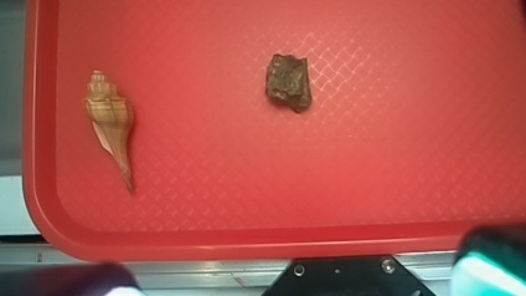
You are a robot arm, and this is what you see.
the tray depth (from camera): 29.1 centimetres.
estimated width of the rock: 2.9 centimetres.
